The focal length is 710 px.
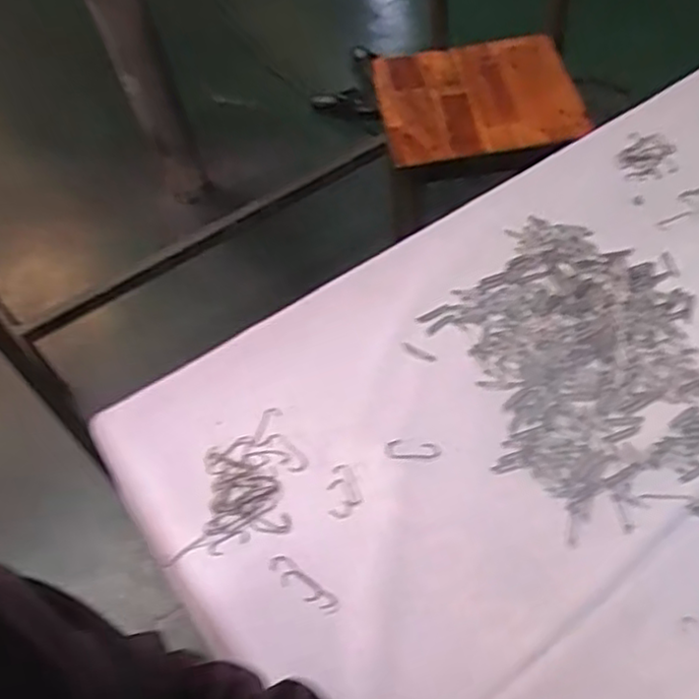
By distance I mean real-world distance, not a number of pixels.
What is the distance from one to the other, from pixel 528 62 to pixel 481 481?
2.976ft

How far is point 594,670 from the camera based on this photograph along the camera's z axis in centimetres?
43.3

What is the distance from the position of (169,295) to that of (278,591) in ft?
3.69

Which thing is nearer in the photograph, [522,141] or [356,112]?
[522,141]

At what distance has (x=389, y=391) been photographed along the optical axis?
0.60m

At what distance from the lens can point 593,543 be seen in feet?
1.62

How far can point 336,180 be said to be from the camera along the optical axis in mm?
1566

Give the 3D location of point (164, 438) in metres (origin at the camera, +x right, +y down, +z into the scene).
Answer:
(-0.151, 0.076, 0.597)

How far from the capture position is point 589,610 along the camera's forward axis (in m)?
0.46

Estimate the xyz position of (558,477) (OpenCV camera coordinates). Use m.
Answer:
(0.164, 0.100, 0.530)

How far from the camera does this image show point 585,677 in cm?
43.1

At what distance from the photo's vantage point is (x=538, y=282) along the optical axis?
2.199 ft

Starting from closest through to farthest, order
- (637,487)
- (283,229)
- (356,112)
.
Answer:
(637,487) → (283,229) → (356,112)

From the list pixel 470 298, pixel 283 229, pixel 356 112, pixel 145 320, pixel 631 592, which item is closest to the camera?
pixel 631 592

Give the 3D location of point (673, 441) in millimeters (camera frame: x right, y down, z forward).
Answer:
(259, 73, 538)

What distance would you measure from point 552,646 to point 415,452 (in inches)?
7.27

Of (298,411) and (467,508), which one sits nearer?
(467,508)

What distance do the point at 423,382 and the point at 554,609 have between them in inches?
8.83

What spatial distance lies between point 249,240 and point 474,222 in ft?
2.69

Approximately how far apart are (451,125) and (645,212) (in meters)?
0.45

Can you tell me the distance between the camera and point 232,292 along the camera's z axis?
1.56 metres

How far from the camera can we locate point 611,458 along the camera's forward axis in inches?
21.16

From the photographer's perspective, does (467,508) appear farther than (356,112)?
No
